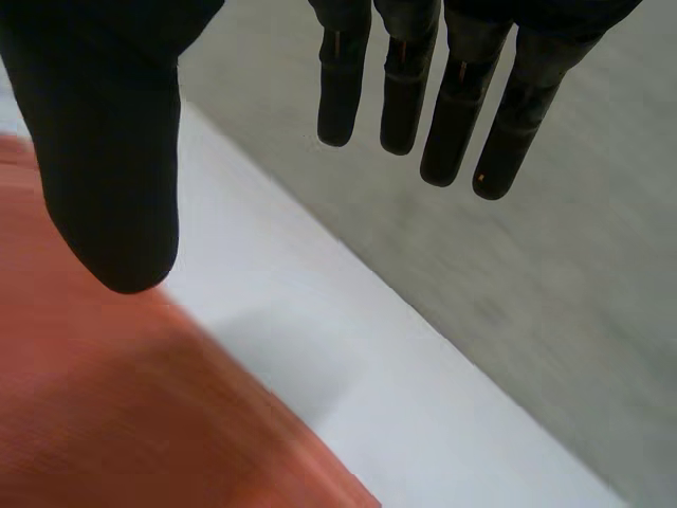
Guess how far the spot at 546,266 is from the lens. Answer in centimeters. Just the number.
53.4
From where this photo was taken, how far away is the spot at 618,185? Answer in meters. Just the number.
0.496
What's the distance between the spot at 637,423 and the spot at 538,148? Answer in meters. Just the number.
0.359
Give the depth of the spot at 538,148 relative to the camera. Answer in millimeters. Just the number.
528
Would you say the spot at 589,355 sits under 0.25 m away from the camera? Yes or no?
no
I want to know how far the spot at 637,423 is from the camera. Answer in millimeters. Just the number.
504
